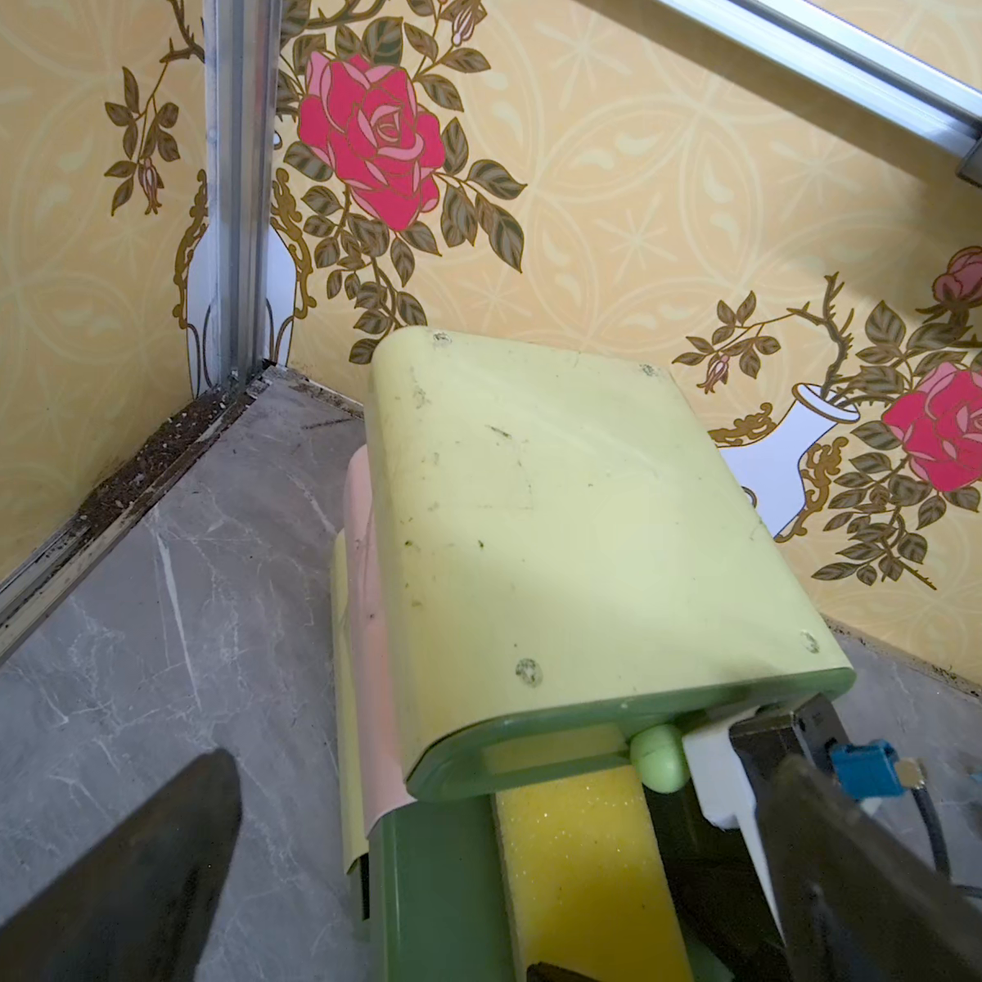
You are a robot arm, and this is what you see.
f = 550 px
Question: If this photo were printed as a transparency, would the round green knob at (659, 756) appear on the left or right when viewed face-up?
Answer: Right

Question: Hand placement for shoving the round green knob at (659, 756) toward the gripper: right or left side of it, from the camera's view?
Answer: Right

